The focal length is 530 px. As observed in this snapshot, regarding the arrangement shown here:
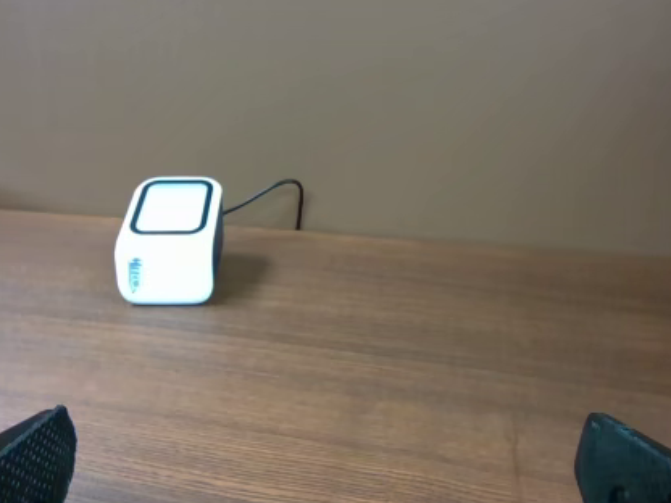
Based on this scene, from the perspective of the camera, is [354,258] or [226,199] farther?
[226,199]

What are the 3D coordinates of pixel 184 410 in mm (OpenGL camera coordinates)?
(-106, -112, -366)

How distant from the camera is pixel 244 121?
0.601 meters

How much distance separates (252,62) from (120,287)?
27.9 centimetres

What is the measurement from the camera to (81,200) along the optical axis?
26.90 inches

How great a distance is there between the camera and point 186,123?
613mm

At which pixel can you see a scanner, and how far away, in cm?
(173,237), 47.6 cm

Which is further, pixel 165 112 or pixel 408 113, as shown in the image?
pixel 165 112

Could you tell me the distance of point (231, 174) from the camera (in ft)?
2.082

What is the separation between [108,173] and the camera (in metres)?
0.659

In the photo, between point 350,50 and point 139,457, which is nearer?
point 139,457

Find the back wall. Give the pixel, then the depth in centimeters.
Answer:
(284,197), 63.7 centimeters

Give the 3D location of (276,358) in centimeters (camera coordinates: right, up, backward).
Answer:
(-4.8, -8.6, -42.1)

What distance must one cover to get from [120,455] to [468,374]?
25.4cm

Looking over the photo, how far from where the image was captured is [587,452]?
3.63 inches

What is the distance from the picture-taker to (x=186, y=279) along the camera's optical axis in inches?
18.76

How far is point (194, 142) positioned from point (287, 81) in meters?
0.139

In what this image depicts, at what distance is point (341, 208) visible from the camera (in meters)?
0.633

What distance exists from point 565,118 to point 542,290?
0.602 feet
